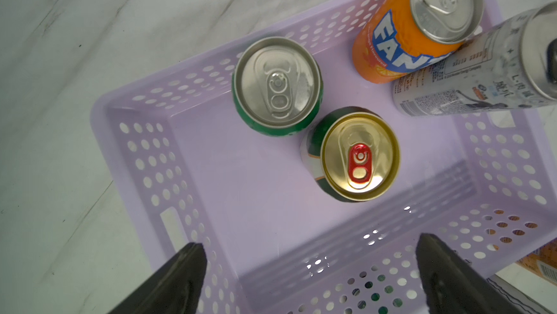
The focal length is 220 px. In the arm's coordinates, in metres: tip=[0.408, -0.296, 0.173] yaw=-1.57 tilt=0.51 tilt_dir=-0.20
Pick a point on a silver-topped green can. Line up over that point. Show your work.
Silver-topped green can: pixel (278, 86)
Spot straight below the gripper: (283, 179)
Gap right in the image ≈ -0.009 m
Gap up in the image ≈ 0.075 m
Image right, in the arm's axes = (cos(yaw), sin(yaw)) = (cos(-1.57), sin(-1.57)) = (0.001, -1.000)
Image up, in the arm's axes = (-sin(yaw), cos(yaw)) = (1.000, 0.001)
Move = gap right × image right + gap up × image up = -0.009 × (0.001, -1.000) + 0.075 × (1.000, 0.001) = (0.075, 0.009) m
Target = tip + move = (0.408, -0.296) + (0.075, 0.009) = (0.483, -0.287) m
Length of the move = √(0.075² + 0.009²) = 0.076 m
Lined up already (within 0.02 m)? 0.076 ≥ 0.02, so no
